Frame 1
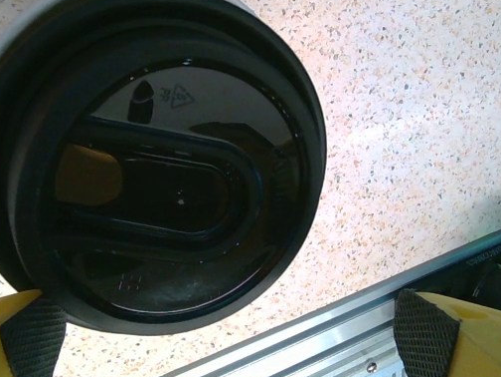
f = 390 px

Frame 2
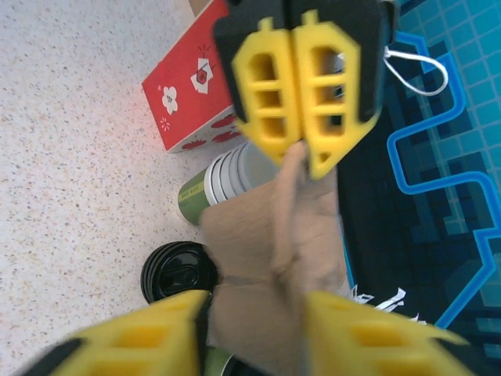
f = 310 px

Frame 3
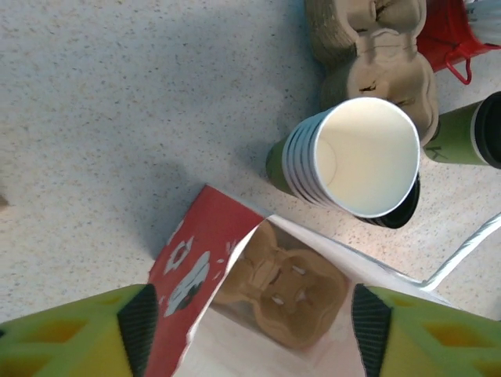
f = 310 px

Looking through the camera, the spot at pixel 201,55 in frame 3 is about thirty-six centimetres away.
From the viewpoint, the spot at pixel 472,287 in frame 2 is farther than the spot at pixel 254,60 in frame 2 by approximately forty-three centimetres.
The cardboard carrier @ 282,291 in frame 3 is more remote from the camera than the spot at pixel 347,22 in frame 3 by seven centimetres.
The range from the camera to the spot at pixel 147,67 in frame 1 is eight centimetres.
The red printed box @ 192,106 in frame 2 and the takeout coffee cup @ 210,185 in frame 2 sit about eleven centimetres from each other.
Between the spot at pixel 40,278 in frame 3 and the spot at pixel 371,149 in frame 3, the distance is thirty-six centimetres.
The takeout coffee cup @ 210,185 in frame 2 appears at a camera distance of thirty-five centimetres.
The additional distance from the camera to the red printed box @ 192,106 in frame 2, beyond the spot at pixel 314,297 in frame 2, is twenty-nine centimetres.
